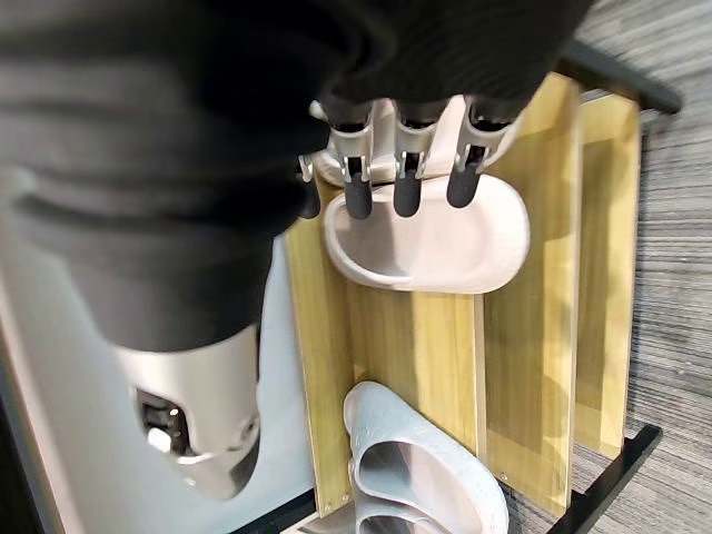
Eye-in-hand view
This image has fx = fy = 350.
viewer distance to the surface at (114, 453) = 31.6 cm
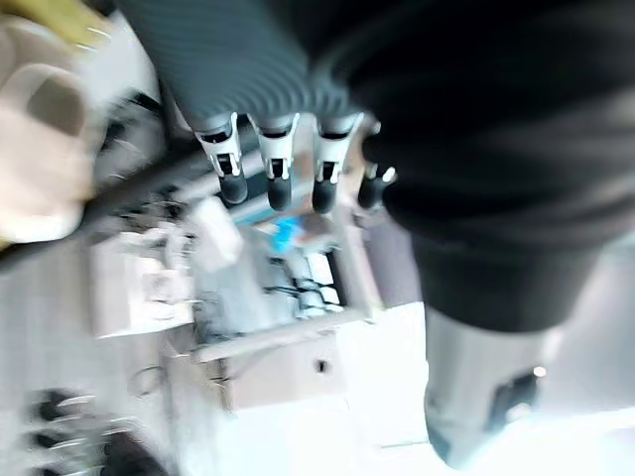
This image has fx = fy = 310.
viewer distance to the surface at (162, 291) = 77.2 cm
